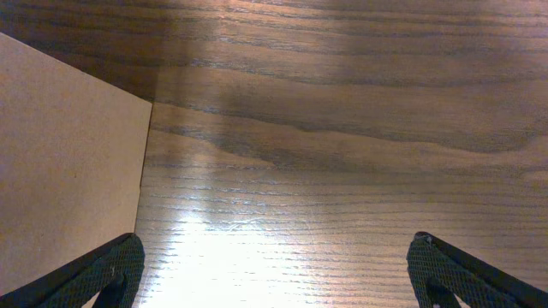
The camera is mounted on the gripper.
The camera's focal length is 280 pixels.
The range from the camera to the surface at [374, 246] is 15.0 cm.
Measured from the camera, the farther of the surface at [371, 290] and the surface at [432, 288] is the surface at [371, 290].
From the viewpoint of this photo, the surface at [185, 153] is 15.0 cm away.
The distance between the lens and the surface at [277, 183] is 15.0 cm.
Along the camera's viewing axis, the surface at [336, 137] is 15.1 cm out.
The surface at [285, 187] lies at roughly 15.0 cm from the camera.
